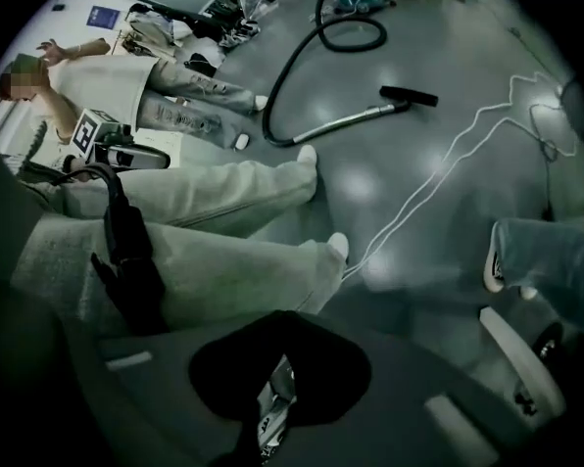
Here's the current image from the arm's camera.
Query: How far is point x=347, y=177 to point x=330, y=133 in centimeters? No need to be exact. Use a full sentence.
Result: The real-world distance between point x=347, y=177 and point x=330, y=133 is approximately 25 cm.
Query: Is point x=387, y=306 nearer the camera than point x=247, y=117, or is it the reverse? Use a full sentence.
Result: The nearer to the camera, of point x=387, y=306 and point x=247, y=117, is point x=387, y=306.
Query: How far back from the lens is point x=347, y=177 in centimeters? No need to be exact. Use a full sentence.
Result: The depth at point x=347, y=177 is 64 cm.
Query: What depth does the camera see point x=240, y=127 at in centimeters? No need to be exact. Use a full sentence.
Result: Measured from the camera, point x=240, y=127 is 100 cm away.
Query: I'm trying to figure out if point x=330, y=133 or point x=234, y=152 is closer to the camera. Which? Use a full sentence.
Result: Between point x=330, y=133 and point x=234, y=152, the one that comes first in depth is point x=330, y=133.
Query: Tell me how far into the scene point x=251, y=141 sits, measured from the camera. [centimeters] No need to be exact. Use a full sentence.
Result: Measured from the camera, point x=251, y=141 is 94 cm away.
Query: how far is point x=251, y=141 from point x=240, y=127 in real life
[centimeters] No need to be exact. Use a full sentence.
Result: A straight line from point x=240, y=127 to point x=251, y=141 would be 23 cm long.
